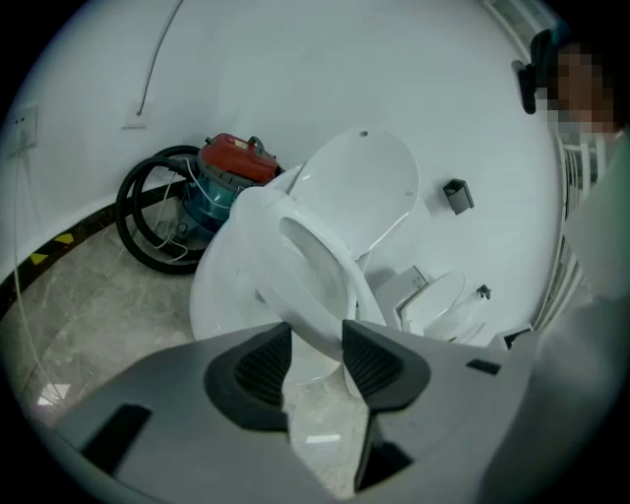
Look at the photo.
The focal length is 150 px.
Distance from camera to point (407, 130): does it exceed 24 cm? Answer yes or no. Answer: Yes.
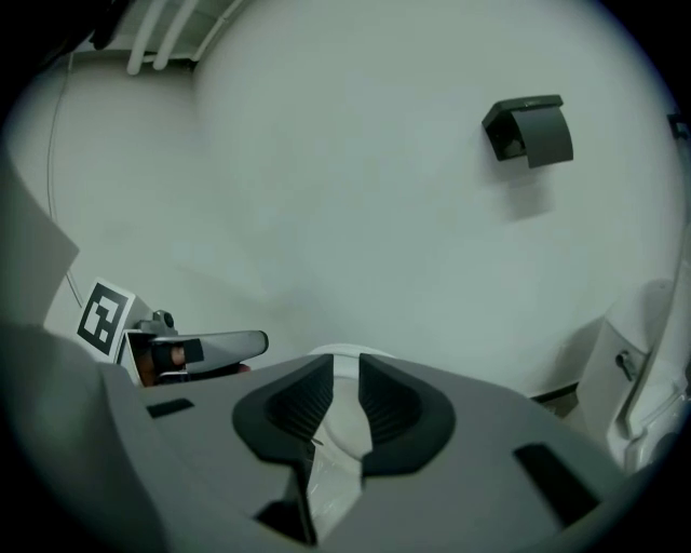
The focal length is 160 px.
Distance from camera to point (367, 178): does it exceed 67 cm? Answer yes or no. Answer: No.
